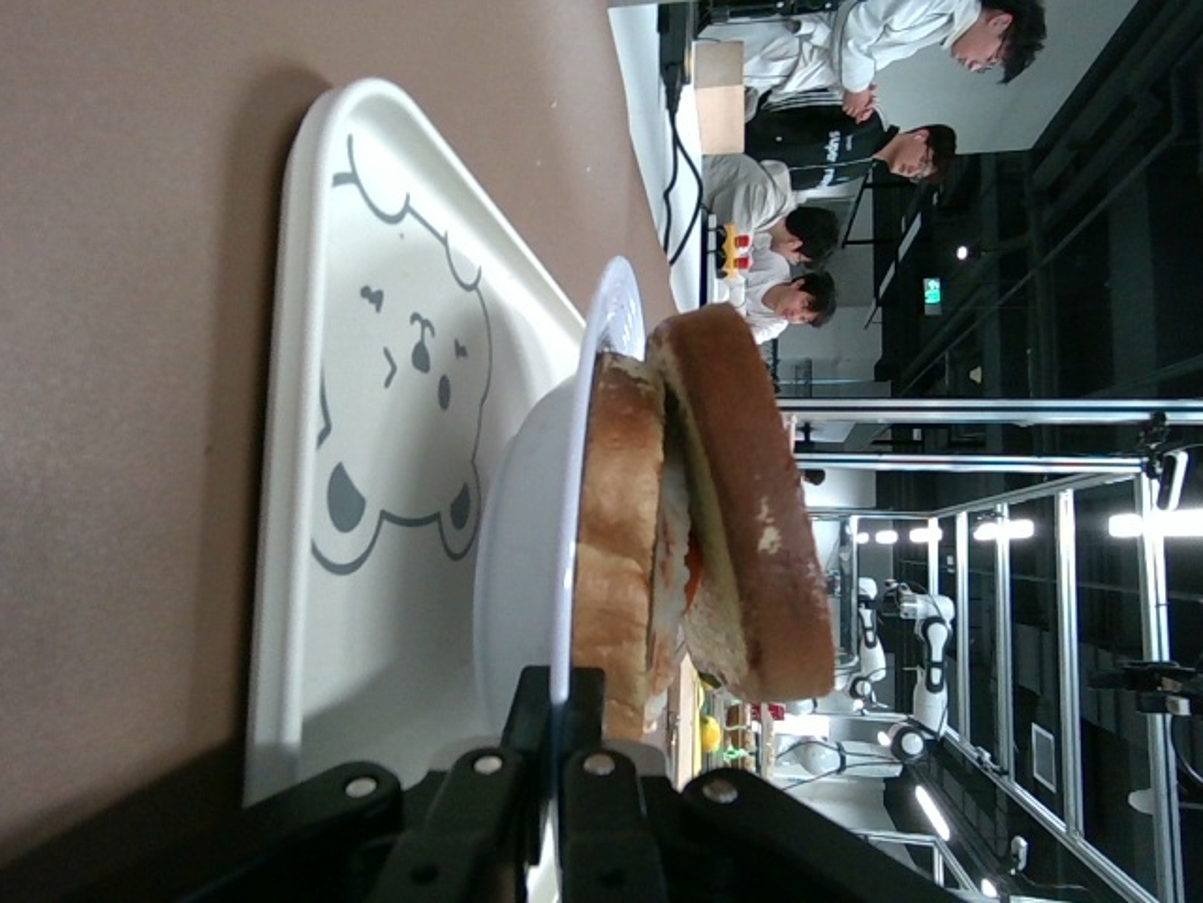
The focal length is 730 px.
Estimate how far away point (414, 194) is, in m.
0.203
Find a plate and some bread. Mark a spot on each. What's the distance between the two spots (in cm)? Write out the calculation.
Plate: pixel (529, 544), depth: about 18.0 cm
Bread: pixel (758, 619), depth: about 16.9 cm
Difference in the image plane: about 5.7 cm
Depth difference = 18.0 - 16.9 = 1.1 cm
Distance = sqrt(difference in the image plane^2 + depth difference^2) = sqrt(5.7^2 + 1.1^2) = 5.8 cm
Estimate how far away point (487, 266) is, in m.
0.260
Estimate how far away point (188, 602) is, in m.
0.126
